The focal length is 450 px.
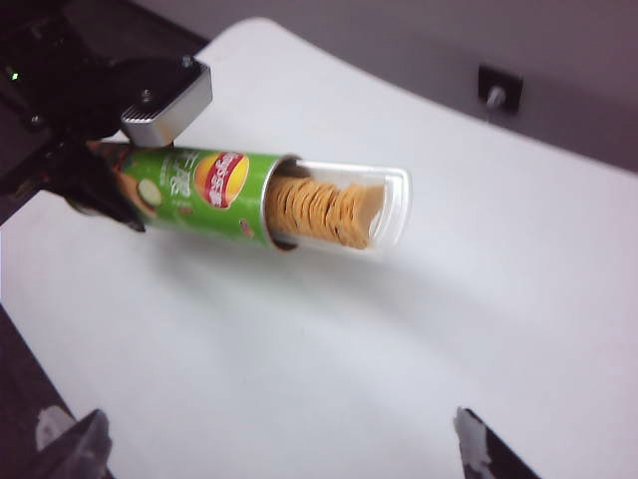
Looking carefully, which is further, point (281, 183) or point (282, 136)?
point (282, 136)

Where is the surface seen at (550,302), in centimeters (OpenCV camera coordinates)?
(16.9, 4.9, 34.2)

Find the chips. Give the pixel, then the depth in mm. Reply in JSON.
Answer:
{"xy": [319, 210], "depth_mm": 274}

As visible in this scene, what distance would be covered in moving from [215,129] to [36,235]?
0.772ft

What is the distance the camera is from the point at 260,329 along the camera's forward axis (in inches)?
15.25

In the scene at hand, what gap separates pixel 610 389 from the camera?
0.303 m

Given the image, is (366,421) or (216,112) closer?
(366,421)

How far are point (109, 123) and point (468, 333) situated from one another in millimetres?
299

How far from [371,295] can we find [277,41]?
15.14 inches

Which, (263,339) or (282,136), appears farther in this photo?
(282,136)

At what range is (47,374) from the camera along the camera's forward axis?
1.381 feet

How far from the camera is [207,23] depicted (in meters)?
1.620

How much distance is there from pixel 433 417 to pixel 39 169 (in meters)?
0.315

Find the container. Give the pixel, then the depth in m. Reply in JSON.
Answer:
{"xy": [344, 210], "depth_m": 0.266}

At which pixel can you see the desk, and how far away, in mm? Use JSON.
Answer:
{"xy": [478, 299], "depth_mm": 356}

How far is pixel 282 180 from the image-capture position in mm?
297

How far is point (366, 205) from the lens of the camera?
269 mm

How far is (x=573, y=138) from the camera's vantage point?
853 mm

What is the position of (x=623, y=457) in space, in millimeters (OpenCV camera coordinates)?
(186, 137, 281)

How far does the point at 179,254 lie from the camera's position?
1.478 ft
